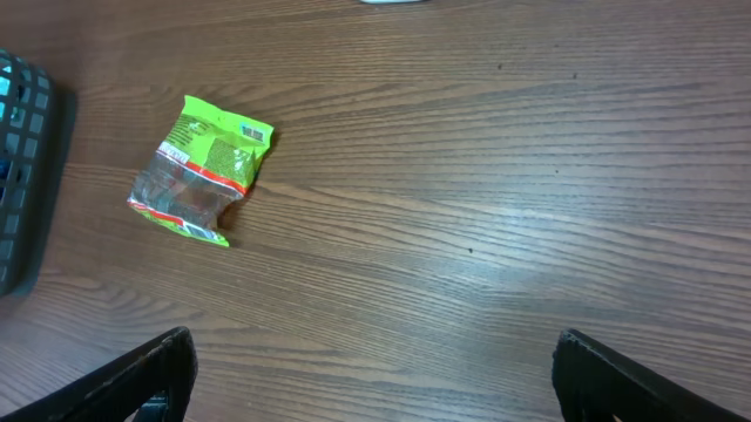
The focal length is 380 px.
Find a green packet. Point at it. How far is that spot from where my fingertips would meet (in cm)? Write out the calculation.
Where the fingertips would meet: at (371, 349), depth ≈ 9.5 cm
Green packet: at (196, 177), depth ≈ 44.6 cm
Ahead = object depth - fingertip depth = 44.6 - 9.5 = 35.1 cm
Right of the fingertips ≈ -20.6 cm
Down from the fingertips ≈ -7.2 cm
Total distance = √(ahead² + right² + down²) = √(35.1² + (-20.6)² + (-7.2)²) = 41.3 cm
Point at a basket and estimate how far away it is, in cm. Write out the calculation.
Position in the image: (38, 106)
Opposite edges: (37, 67), (37, 277)
Apparent span = 277 - 67 = 210 px
Actual span ≈ 31.1 cm
Distance from the camera = focal length · actual span / apparent span = 380 · 31.1 / 210 = 56.3 cm
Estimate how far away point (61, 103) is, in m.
0.582
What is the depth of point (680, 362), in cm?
28.9
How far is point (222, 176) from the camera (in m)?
0.442
